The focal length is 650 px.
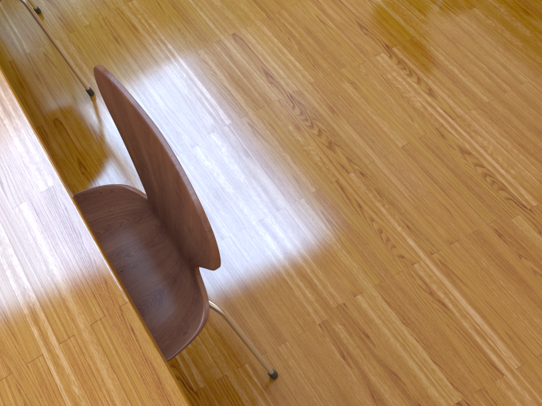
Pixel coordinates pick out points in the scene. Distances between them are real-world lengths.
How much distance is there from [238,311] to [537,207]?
75 centimetres

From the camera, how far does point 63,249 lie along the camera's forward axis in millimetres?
951

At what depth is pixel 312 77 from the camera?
183cm

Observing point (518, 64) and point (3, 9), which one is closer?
point (518, 64)

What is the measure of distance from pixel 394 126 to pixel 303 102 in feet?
0.83

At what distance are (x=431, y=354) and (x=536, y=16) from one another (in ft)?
3.35

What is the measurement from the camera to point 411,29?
1875 mm

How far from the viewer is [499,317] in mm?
1459

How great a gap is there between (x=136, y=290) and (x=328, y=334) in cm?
50

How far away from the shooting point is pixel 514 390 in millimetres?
1384

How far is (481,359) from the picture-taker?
1419 mm

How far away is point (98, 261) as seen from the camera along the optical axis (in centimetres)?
94

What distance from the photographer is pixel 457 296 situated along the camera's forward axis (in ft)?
4.89

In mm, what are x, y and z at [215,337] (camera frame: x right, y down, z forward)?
(-127, 309, 1492)

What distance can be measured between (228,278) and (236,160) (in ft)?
1.09

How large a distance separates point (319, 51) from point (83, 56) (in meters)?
0.71

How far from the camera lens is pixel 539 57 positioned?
179 centimetres

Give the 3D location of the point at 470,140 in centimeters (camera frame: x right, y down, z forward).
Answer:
(51, -16, 168)

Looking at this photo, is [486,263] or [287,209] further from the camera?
[287,209]

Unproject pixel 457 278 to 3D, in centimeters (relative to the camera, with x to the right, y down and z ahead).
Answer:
(42, 17, 151)

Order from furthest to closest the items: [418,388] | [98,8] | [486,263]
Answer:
[98,8]
[486,263]
[418,388]

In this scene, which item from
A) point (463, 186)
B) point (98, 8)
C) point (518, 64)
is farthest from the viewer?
point (98, 8)
